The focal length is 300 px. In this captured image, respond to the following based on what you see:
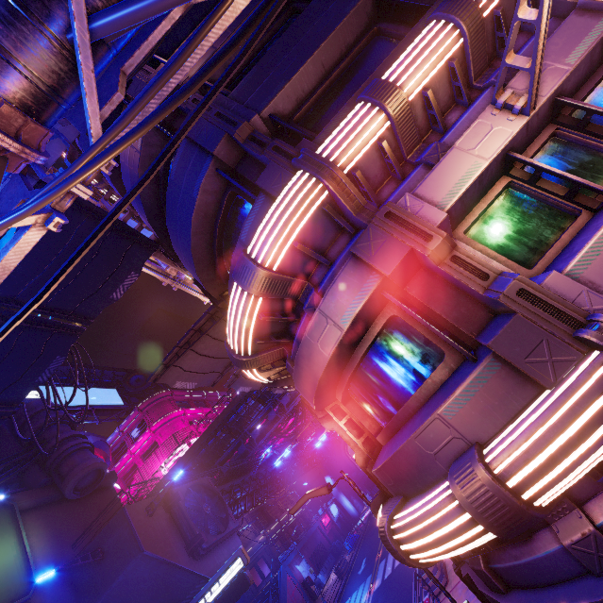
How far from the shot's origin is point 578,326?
338 centimetres

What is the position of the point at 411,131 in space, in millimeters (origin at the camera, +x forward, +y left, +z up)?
(5328, -1945, 2993)

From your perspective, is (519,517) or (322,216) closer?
(519,517)

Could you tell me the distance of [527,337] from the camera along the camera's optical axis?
3515 millimetres

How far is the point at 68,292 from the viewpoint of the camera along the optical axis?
403 inches

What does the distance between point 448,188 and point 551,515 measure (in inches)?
184

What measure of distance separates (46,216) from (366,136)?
4934 mm

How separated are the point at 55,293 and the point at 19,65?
860cm

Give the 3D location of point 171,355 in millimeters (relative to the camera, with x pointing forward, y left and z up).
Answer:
(11169, 4822, -1992)

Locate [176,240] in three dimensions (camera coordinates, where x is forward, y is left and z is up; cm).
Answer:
(821, 339, 167)

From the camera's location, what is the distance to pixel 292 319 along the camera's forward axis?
6089mm

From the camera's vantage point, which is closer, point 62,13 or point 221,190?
point 62,13

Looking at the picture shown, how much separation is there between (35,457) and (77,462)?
2.65 meters

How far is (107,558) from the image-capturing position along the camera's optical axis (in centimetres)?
1708

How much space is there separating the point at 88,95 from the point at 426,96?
5.10 m

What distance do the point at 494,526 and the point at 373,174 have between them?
17.4 feet

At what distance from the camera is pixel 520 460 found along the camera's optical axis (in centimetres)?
327

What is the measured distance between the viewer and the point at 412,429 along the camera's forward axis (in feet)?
14.9

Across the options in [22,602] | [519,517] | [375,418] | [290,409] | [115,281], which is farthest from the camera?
[290,409]

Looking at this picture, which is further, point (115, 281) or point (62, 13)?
point (115, 281)

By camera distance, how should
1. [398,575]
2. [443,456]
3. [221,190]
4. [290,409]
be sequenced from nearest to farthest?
[443,456] → [221,190] → [398,575] → [290,409]

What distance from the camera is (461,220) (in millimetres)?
5038

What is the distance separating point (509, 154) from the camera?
4.74 metres
